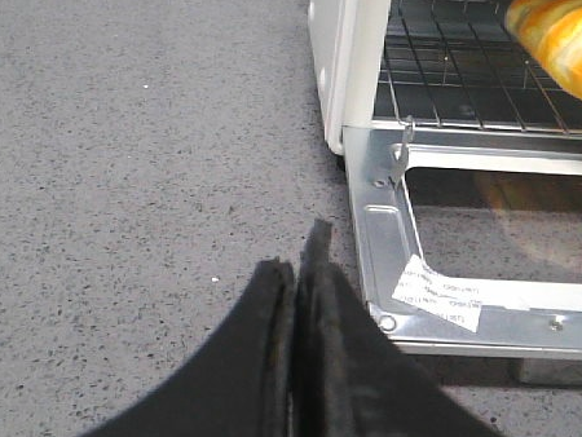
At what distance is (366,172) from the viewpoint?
1.152ft

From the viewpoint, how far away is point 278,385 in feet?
0.280

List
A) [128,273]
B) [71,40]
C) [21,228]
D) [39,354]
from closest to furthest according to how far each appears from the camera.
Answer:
[39,354]
[128,273]
[21,228]
[71,40]

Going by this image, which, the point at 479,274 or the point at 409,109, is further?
the point at 409,109

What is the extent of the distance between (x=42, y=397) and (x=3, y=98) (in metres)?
0.270

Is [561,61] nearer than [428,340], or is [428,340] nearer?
[428,340]

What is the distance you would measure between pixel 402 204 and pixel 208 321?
0.376 ft

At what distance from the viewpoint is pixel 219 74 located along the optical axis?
520mm

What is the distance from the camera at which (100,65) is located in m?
0.518

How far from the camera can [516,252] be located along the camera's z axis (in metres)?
0.365

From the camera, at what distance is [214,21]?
0.608m

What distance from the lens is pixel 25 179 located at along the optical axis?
392 mm

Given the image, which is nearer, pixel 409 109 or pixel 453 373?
pixel 453 373

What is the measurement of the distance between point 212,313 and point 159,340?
0.029 meters

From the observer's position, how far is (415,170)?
0.424 meters

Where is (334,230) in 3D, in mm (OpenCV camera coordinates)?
(25, 7, 373)

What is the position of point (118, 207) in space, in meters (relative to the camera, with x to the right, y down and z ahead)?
(-0.101, -0.007, 0.376)

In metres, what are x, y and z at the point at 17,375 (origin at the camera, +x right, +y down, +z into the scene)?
(-0.117, 0.067, 0.285)

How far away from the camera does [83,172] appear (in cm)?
40.1

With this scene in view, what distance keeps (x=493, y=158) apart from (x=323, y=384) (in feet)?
1.039

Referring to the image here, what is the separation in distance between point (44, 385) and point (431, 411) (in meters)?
0.246

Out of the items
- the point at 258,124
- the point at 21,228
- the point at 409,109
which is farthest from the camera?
the point at 258,124

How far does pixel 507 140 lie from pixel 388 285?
0.154 m
